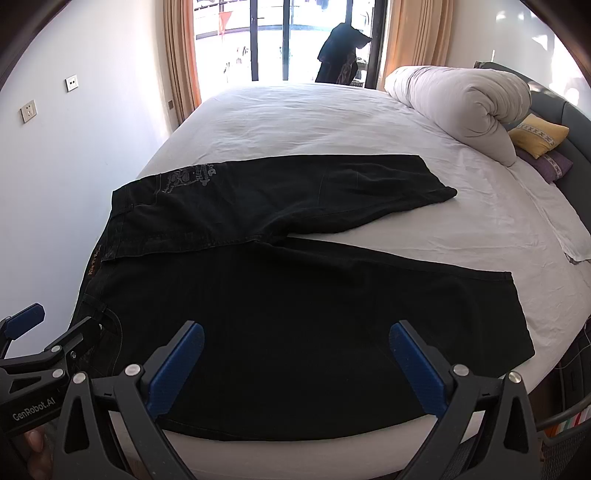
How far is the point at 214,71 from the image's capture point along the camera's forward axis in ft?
6.374

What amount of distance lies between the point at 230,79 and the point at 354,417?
3.290 m

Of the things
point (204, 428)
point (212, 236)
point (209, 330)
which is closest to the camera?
point (204, 428)

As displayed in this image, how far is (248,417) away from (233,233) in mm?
238

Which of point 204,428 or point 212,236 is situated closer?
point 204,428

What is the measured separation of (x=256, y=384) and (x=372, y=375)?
0.123m

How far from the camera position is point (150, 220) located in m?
0.315

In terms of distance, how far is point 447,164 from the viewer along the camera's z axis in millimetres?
546

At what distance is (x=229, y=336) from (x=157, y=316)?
97 mm

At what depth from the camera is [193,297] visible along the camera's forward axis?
25.3 centimetres

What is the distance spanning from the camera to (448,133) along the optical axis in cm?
71.8

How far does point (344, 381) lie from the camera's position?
0.208 metres

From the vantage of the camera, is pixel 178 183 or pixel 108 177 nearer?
pixel 178 183

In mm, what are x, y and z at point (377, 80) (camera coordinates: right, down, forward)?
(997, -2179, 2053)

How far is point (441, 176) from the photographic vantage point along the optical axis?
487 millimetres

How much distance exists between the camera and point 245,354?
22.0 cm

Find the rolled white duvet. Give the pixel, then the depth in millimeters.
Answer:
(461, 107), 566 millimeters

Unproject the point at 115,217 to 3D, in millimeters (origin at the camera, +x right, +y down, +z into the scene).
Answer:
(-327, -70, 307)
